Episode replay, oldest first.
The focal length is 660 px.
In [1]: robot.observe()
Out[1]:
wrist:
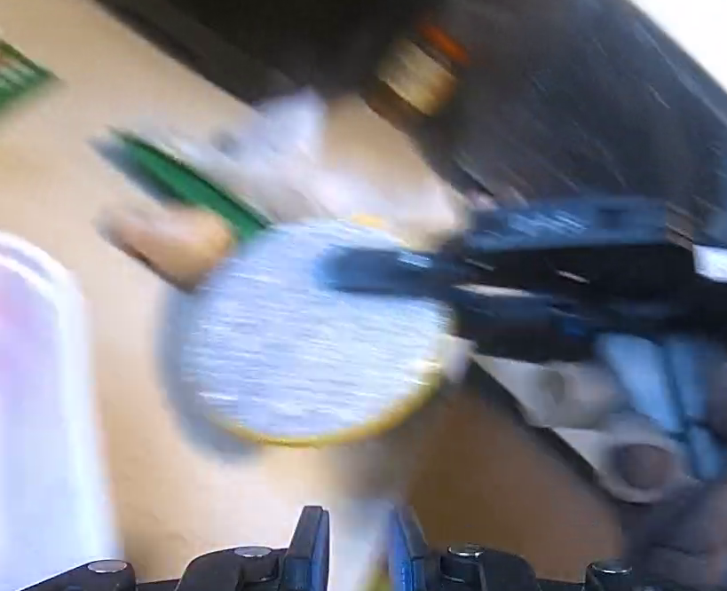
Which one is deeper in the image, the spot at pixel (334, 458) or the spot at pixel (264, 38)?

The spot at pixel (264, 38).

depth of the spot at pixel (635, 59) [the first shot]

57.0 cm.

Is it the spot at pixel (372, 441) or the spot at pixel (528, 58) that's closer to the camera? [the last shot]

The spot at pixel (372, 441).

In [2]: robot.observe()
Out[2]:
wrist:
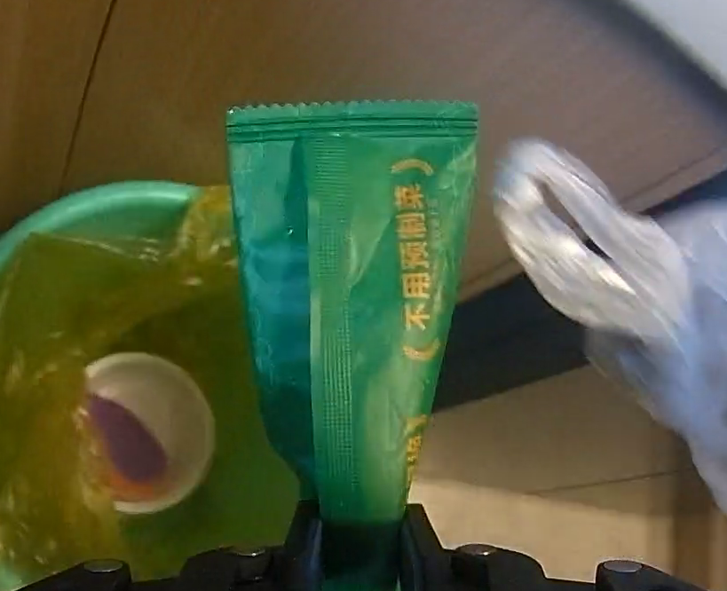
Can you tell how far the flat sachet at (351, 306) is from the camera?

10.7 cm.

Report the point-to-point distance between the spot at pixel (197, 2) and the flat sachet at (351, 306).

26.4 cm.

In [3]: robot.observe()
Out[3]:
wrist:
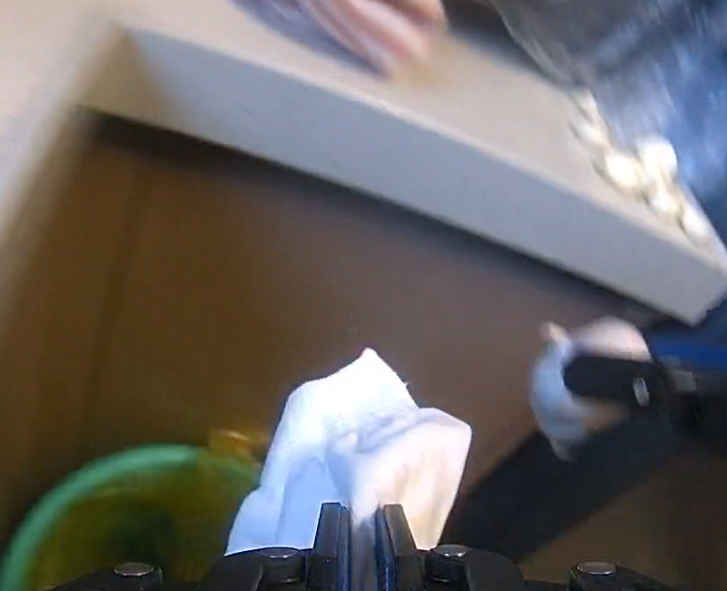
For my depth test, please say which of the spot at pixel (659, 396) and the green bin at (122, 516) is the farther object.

The green bin at (122, 516).

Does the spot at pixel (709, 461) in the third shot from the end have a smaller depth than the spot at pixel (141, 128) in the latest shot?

Yes.

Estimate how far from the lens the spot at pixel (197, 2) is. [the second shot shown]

30.7 cm.

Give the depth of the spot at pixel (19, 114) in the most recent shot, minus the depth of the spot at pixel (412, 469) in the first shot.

-12.9 cm.

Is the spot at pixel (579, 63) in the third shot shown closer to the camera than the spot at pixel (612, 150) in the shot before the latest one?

No.

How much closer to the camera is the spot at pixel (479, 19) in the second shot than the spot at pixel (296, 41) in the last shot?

4.6 cm.

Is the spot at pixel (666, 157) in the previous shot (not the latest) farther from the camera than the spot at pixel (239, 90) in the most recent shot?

Yes.

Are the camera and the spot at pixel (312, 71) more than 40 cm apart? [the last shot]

No.

